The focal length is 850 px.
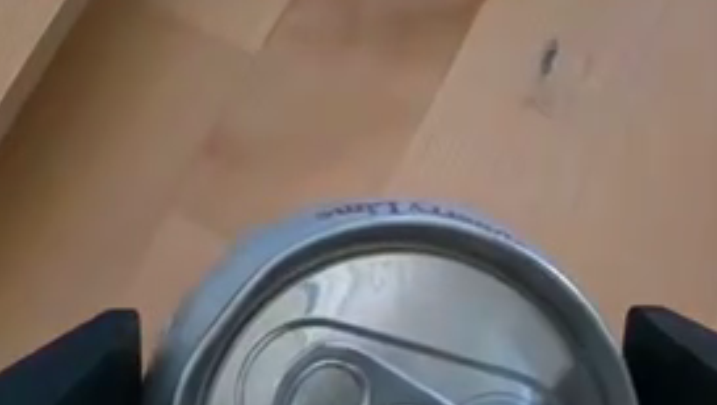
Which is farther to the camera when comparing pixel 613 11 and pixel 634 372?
pixel 613 11

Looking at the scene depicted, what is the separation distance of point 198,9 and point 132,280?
75 mm

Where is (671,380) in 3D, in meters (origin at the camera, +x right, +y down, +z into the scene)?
(0.033, 0.019, 0.094)

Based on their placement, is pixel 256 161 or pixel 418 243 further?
pixel 256 161

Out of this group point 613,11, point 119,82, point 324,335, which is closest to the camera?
point 324,335

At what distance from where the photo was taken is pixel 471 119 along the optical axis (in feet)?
0.764

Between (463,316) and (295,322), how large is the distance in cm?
2.0

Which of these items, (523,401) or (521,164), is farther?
(521,164)

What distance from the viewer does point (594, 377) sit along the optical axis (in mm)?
100

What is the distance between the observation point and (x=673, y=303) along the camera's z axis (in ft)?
0.755

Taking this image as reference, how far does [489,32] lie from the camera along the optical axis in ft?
0.782

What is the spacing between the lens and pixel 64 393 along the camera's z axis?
3.09 inches

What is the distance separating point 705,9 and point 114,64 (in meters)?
0.166

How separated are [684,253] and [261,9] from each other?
13.1 centimetres

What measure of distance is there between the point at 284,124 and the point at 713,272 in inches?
4.73

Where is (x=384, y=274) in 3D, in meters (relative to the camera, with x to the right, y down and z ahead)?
(0.003, 0.008, 0.100)

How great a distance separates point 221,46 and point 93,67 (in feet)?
0.114

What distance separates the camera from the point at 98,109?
0.221 metres

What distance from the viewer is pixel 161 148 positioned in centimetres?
22.1

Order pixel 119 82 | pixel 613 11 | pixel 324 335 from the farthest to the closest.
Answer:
pixel 613 11 > pixel 119 82 > pixel 324 335

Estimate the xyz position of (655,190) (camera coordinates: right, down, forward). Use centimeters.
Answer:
(7.9, -0.3, 23.5)

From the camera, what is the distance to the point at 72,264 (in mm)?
212

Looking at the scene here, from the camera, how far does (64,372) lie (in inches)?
3.27
